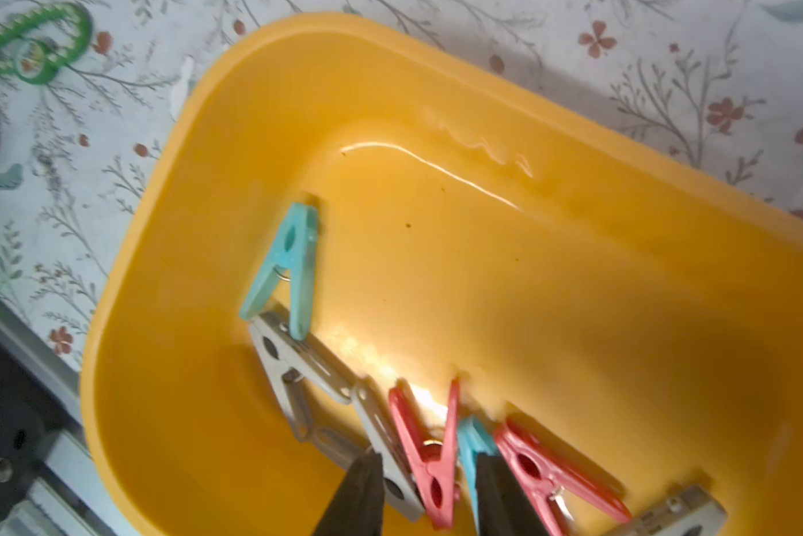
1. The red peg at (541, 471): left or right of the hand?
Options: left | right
right
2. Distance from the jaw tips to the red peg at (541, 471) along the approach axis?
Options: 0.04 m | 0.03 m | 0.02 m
0.04 m
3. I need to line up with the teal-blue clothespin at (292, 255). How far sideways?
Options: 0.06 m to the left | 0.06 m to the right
0.06 m to the left
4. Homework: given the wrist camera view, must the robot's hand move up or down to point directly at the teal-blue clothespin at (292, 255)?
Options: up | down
up
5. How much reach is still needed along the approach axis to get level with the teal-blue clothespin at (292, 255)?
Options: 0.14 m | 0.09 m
0.09 m
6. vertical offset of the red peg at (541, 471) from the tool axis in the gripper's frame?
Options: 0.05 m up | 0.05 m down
0.05 m down
